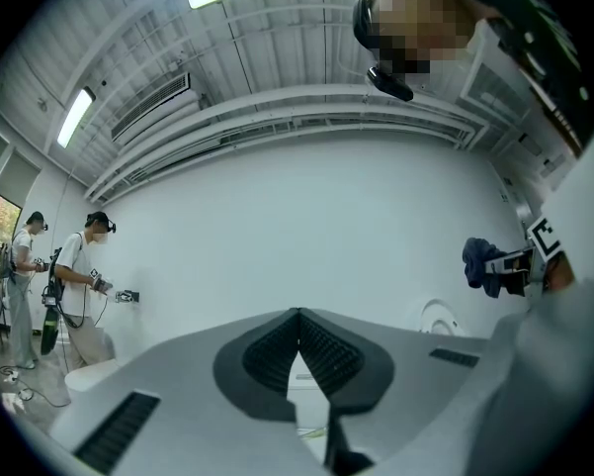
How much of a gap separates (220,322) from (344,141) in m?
1.794

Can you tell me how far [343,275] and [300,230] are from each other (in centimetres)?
39.7

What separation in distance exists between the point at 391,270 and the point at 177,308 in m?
1.532

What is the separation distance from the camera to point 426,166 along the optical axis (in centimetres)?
107.0

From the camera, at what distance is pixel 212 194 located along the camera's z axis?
1.179m

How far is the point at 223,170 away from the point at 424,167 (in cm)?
190.4

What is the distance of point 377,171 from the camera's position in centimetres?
108.7

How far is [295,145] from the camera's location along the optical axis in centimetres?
126.1

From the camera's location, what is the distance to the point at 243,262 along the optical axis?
954 millimetres

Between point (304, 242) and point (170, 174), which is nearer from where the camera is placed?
point (304, 242)

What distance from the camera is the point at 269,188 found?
112.7cm

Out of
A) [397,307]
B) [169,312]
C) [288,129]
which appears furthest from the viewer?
[288,129]

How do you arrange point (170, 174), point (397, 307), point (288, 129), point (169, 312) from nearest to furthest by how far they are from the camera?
1. point (397, 307)
2. point (169, 312)
3. point (288, 129)
4. point (170, 174)

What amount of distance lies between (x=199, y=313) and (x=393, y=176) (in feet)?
5.968

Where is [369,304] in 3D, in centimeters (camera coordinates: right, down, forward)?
(42.8, 39.4, 79.7)

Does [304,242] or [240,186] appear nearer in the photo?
[304,242]

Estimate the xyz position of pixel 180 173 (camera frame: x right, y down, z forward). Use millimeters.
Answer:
(-1323, -727, 1347)

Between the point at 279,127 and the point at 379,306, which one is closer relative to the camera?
the point at 379,306

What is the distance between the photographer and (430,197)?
3.187 feet

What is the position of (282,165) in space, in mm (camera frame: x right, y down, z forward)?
(-126, -620, 1194)

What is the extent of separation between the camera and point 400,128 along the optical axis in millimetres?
1059

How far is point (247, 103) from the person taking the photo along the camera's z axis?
86.6cm

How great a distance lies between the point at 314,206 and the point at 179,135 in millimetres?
1486
